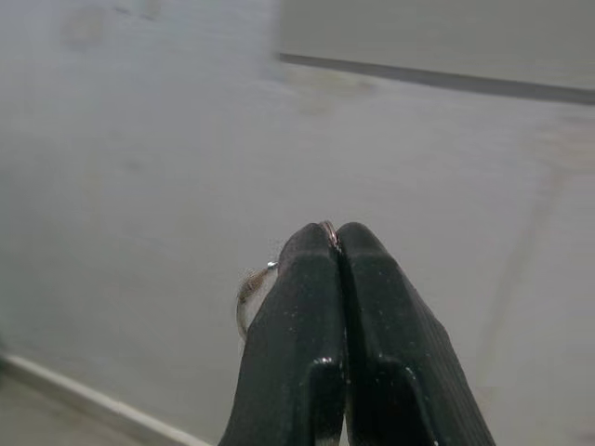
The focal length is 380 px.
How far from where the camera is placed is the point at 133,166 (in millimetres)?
488

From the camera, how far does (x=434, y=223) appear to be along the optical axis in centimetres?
36.8

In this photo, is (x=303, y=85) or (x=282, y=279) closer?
(x=282, y=279)

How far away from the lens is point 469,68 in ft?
0.994

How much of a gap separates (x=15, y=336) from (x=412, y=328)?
1.019 metres

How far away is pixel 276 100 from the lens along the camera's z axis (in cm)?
37.7

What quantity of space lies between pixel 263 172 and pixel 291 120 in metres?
0.068

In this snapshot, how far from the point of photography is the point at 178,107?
0.425 m

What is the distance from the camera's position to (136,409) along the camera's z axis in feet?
2.538

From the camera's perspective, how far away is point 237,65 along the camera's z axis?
1.240 ft

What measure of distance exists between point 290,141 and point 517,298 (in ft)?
0.899

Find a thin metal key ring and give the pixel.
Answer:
[326,226]

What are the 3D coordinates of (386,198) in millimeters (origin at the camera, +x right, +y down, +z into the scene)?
(89, -21, 376)

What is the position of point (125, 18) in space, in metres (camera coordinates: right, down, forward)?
(-0.186, -0.219, 0.406)

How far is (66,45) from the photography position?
1.478 feet

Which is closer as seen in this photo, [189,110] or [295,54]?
[295,54]

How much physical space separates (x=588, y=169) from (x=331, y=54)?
23.5cm

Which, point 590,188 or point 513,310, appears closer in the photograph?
point 590,188
